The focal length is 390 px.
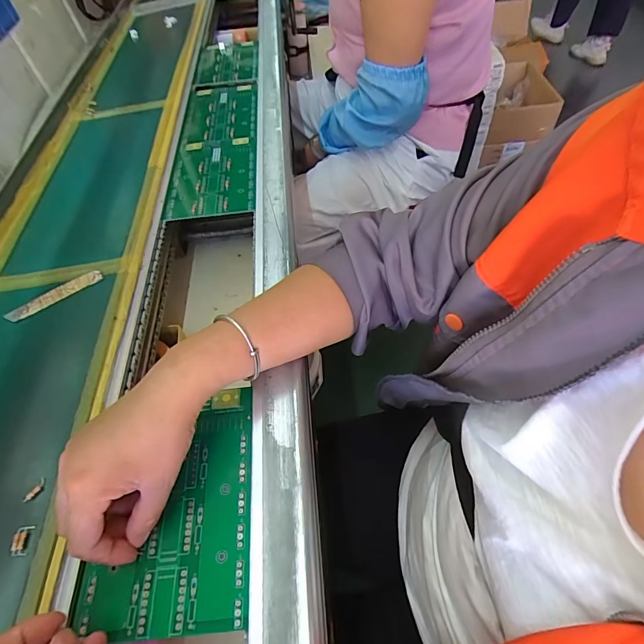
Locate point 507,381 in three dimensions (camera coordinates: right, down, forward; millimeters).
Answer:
(120, 39, 256)

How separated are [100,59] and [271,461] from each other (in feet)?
4.059

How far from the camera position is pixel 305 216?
2.662 feet

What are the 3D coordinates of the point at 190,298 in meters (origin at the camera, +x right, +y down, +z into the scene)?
(-0.193, -0.034, 0.576)

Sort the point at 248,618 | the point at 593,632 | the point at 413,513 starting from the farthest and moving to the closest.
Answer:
the point at 413,513, the point at 248,618, the point at 593,632

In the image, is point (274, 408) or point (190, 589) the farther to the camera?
point (274, 408)

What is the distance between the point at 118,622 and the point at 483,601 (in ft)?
0.845

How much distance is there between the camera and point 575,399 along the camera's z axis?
0.727 ft

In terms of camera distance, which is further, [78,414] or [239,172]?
[239,172]

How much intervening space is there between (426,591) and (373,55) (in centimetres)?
88.2

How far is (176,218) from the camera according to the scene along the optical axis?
0.538 metres

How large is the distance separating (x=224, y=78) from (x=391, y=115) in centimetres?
39.6

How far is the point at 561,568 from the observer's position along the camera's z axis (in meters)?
0.198

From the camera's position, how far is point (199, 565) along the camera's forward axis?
0.952ft

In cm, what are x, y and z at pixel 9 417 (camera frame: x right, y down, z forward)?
(-57.3, 17.5, 72.1)

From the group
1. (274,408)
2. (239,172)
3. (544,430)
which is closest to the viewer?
(544,430)

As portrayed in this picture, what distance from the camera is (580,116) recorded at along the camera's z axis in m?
0.246

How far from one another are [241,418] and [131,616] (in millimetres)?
155

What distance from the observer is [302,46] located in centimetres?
152.7

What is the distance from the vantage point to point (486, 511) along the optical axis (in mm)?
262

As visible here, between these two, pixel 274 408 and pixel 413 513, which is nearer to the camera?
pixel 274 408

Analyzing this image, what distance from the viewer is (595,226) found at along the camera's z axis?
220 millimetres

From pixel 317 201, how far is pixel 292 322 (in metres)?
0.542
